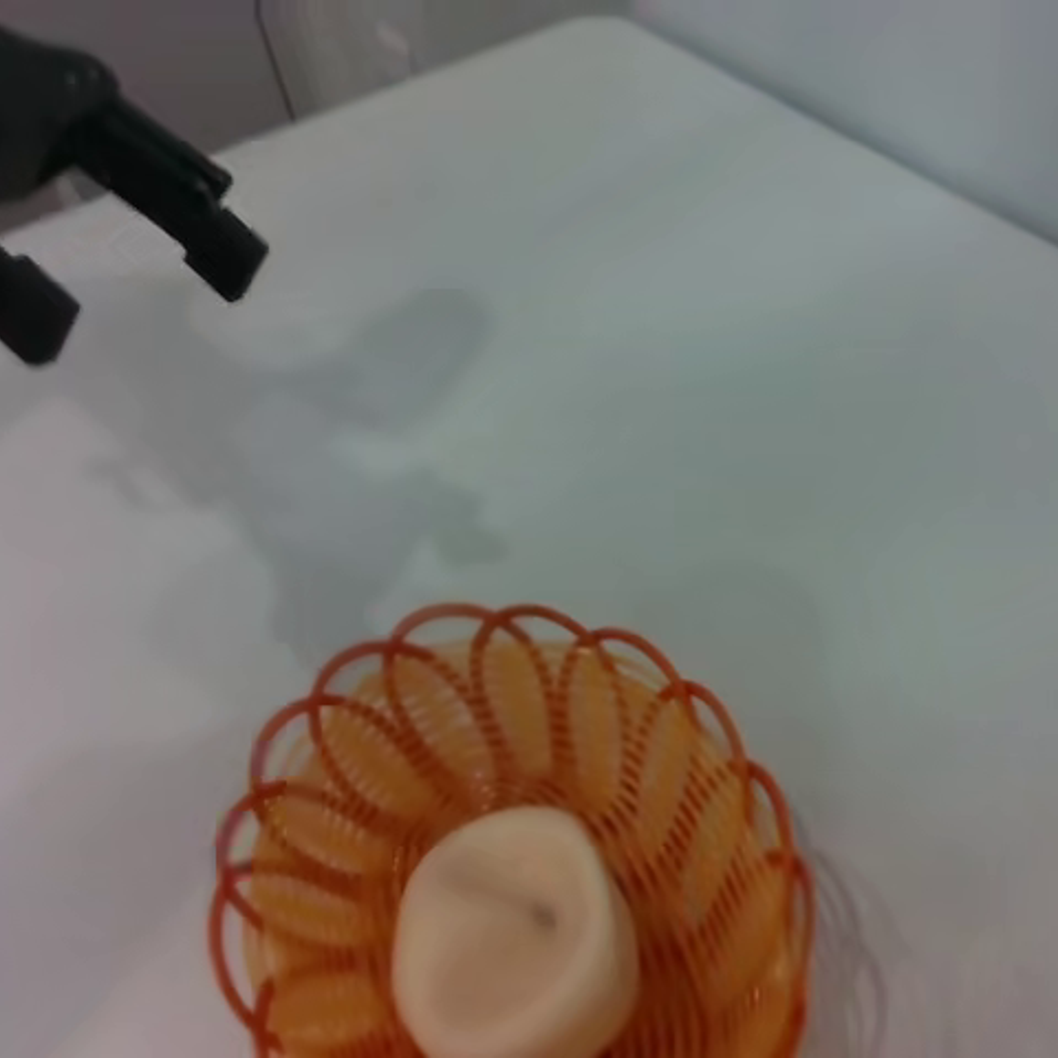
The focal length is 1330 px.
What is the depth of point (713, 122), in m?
0.70
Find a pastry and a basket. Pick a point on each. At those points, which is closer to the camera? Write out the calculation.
Pastry: pixel (514, 933), depth ≈ 31.2 cm
Basket: pixel (391, 739), depth ≈ 37.8 cm
Compare the depths: 31.2 < 37.8
Answer: pastry
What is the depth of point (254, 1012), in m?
0.30
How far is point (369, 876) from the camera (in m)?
0.36
